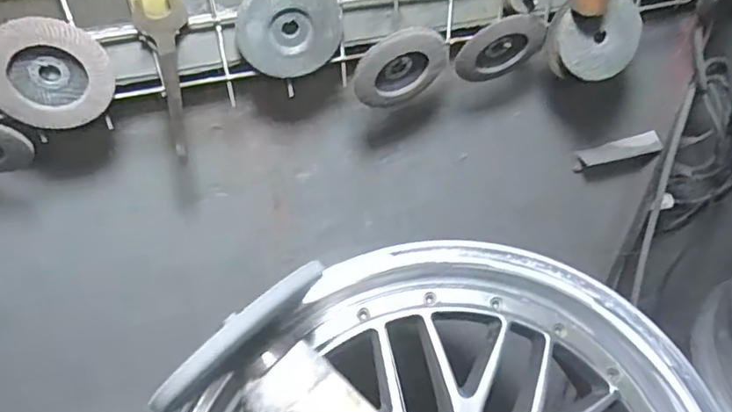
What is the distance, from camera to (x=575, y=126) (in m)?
0.740

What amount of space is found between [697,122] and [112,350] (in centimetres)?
86.7

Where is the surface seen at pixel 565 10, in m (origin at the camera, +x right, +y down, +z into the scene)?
(0.197, -0.194, 0.578)

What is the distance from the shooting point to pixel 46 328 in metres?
0.761

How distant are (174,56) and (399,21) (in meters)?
0.205

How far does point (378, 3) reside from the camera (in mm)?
543

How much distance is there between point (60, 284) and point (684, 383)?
2.270 feet

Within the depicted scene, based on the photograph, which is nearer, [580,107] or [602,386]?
[602,386]

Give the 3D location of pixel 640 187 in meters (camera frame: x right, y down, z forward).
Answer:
(0.379, -0.026, 0.802)

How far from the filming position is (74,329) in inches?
30.72

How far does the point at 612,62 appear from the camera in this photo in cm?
60.1

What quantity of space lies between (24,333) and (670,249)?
101.8 cm

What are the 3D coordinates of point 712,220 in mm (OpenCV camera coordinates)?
(589, 25, 983)

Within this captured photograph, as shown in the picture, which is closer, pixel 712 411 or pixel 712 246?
pixel 712 411

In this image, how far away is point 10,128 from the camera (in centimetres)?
48.8

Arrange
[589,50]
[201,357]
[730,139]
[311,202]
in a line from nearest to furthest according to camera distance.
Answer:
[201,357] → [589,50] → [311,202] → [730,139]

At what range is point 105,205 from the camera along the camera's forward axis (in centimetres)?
65.1

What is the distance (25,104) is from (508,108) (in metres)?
0.501

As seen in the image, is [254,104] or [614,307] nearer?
[614,307]

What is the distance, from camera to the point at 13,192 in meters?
0.598

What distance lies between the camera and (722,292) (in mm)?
842

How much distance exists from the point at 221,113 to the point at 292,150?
0.094 m

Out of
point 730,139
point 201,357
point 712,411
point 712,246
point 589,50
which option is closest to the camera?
point 201,357
